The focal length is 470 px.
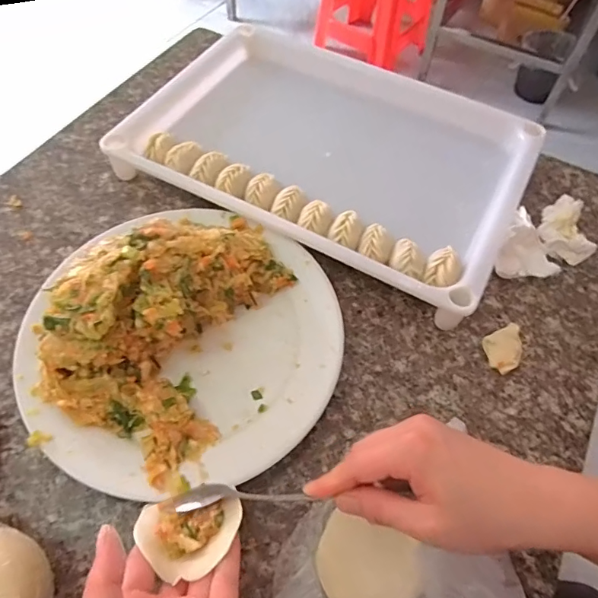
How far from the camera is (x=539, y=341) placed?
40.9cm

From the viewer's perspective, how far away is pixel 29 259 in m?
0.435

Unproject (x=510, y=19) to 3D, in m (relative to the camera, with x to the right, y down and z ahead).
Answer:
(0.812, -1.071, 1.808)

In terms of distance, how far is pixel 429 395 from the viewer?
38.1 cm

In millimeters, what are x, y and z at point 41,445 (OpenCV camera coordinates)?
(-177, 101, 325)

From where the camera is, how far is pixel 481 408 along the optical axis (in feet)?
1.236

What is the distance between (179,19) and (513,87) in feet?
4.700

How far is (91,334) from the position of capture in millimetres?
314

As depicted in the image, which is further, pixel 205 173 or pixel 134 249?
pixel 205 173

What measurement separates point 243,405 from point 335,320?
0.100 meters

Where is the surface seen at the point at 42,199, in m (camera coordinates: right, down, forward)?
(-0.257, -0.100, 0.473)

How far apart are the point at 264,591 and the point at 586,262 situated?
40.7 centimetres

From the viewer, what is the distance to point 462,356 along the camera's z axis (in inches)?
15.79

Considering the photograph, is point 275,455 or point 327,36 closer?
point 275,455

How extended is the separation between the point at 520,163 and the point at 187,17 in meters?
2.059

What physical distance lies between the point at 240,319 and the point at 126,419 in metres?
0.116

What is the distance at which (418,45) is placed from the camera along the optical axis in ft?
6.325

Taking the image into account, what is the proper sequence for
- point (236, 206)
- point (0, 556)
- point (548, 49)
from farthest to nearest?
point (548, 49) → point (236, 206) → point (0, 556)

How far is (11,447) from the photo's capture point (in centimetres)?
34.9

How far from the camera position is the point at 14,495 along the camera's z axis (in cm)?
33.1

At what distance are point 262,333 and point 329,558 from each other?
0.171m

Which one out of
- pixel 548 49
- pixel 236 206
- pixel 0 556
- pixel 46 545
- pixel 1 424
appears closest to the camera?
pixel 0 556
